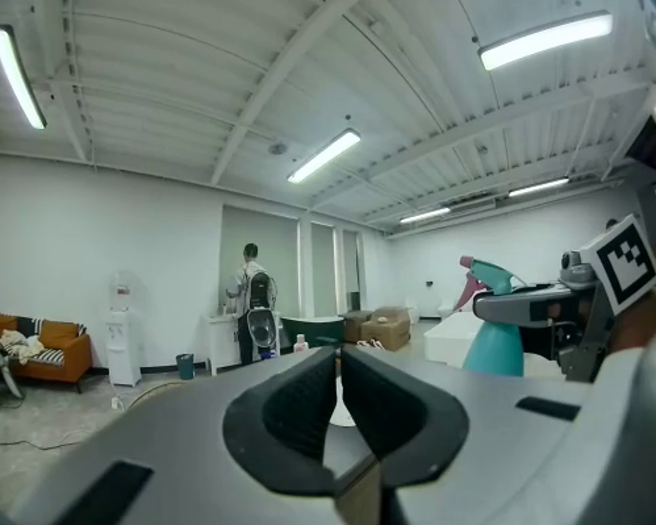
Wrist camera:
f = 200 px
Tell me how far into the scene point (197, 150) sits, measured from the camera. (Unit: feet) Answer in JSON. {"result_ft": 6.7}
Which is the more faraway one, the bottle at pixel (494, 330) or point (229, 198)? Answer in JSON. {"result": "point (229, 198)"}
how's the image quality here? a bit soft, with wide-angle distortion
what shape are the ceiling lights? they're long, thin rectangles.
checking depth order, point (247, 98) or point (159, 241) nearer the camera? Answer in JSON. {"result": "point (247, 98)"}
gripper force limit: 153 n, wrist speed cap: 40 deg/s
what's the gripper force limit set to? the gripper force limit is 153 n.
Point (268, 107) closer than 8.2 feet to the lens? Answer in JSON. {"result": true}
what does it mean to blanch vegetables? boil them briefly, then cool in ice water
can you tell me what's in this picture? a wide view of a white-walled room from a gripper with black fingers, with a teal spray bottle and a robot arm on the right, a person standing near the windows and an orange-brown couch on the left.
